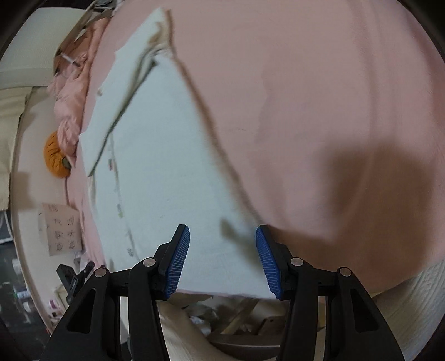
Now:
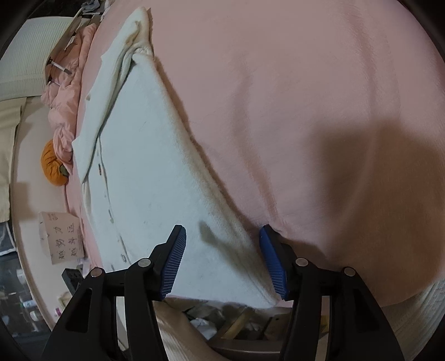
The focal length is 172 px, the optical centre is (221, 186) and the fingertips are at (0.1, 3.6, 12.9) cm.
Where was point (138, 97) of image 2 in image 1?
[160, 98]
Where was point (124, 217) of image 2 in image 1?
[134, 212]
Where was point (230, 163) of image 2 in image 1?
[251, 167]
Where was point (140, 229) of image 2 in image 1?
[153, 224]
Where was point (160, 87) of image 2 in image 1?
[186, 91]
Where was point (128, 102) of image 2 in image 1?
[147, 101]
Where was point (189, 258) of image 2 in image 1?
[205, 253]
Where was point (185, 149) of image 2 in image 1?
[211, 152]
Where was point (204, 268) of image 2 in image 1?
[219, 262]
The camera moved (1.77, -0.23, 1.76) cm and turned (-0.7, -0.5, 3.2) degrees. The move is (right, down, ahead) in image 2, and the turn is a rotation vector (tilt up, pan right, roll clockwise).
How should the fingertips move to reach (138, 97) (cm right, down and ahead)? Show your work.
Same point in image 1: (160, 98)
Lens distortion: too large to triangulate
Estimated depth ≈ 16.9 cm
Right of the camera ≈ -9.9 cm
Down from the camera ≈ -10.8 cm
Offset = (right, down, depth) - fingertips = (-9.9, -10.8, 16.9) - (0.1, 3.6, 12.9) = (-10.0, -14.4, 4.0) cm
Between the fingers? no
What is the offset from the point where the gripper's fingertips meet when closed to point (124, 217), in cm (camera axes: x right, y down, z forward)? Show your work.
Same point in image 1: (134, 212)
Lens distortion: too large to triangulate
Estimated depth ≈ 23.2 cm
Right of the camera ≈ -15.0 cm
Down from the camera ≈ 4.8 cm
Offset = (right, down, depth) - fingertips = (-15.0, 4.8, 23.2) - (0.1, 3.6, 12.9) = (-15.1, 1.2, 10.3) cm
Between the fingers? no
